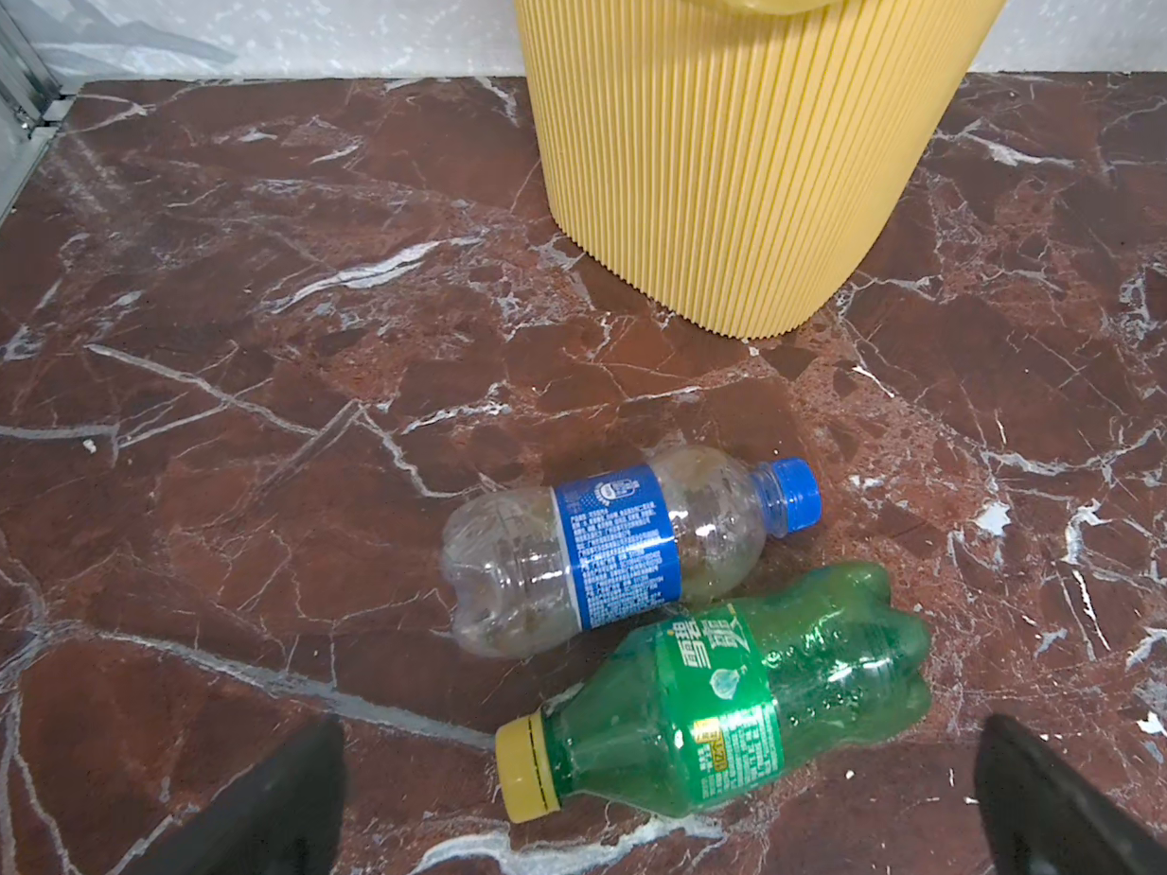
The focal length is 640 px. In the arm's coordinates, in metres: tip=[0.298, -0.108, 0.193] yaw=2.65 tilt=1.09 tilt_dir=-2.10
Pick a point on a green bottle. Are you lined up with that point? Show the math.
Green bottle: at (733, 691)
Where the gripper would land if lowered straight down: (615, 836)
Gap right in the picture ≈ 0.037 m
Gap up in the picture ≈ 0.035 m
Picture right, in the arm's axes = (cos(yaw), sin(yaw)) = (cos(2.65), sin(2.65)) = (-0.882, 0.472)
Picture up, in the arm's axes = (-sin(yaw), cos(yaw)) = (-0.472, -0.882)
Move = gap right * picture right + gap up * picture up = 0.037 * (-0.882, 0.472) + 0.035 * (-0.472, -0.882) = (-0.049, -0.013) m
Target = tip + move = (0.298, -0.108) + (-0.049, -0.013) = (0.249, -0.121) m
Distance to move = sqrt((-0.049)^2 + (-0.013)^2) = 0.051 m
Lined up (within 0.02 m)? 0.051 >= 0.02, so no
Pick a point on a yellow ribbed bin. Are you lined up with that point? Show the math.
Yellow ribbed bin: at (733, 134)
Where the gripper would land if lowered straight down: (615, 836)
Gap right in the picture ≈ 0.038 m
Gap up in the picture ≈ 0.221 m
Picture right, in the arm's axes = (cos(yaw), sin(yaw)) = (cos(2.65), sin(2.65)) = (-0.882, 0.472)
Picture up, in the arm's axes = (-sin(yaw), cos(yaw)) = (-0.472, -0.882)
Move = gap right * picture right + gap up * picture up = 0.038 * (-0.882, 0.472) + 0.221 * (-0.472, -0.882) = (-0.138, -0.177) m
Target = tip + move = (0.298, -0.108) + (-0.138, -0.177) = (0.160, -0.285) m
Distance to move = sqrt((-0.138)^2 + (-0.177)^2) = 0.224 m
Lined up (within 0.02 m)? 0.224 >= 0.02, so no
